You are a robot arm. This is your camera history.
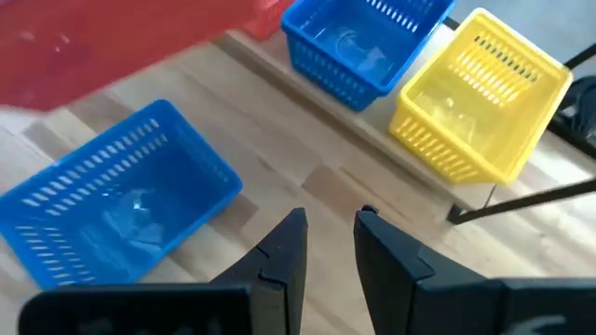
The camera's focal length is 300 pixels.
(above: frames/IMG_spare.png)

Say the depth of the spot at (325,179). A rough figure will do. ~33 centimetres
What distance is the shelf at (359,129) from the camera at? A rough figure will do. ~31 centimetres
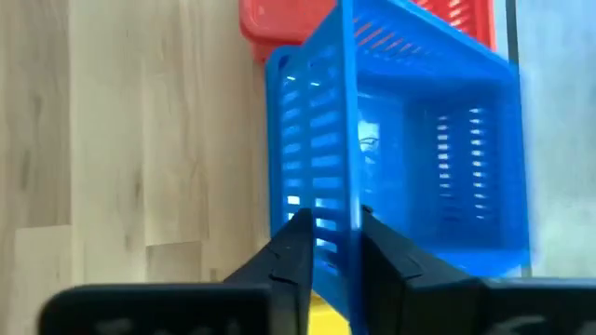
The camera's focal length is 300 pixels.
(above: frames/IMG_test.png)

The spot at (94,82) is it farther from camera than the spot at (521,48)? no
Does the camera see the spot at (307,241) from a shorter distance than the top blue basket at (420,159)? yes
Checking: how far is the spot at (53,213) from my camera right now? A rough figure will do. ~20 centimetres
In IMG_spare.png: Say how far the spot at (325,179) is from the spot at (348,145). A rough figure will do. ~5 centimetres
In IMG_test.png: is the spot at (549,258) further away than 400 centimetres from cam no
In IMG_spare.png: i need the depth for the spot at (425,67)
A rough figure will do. ~27 centimetres
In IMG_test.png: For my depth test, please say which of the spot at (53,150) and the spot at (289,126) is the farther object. the spot at (53,150)
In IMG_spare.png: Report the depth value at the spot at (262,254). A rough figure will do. ~7 centimetres
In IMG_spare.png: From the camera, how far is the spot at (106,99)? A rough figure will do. ~32 centimetres
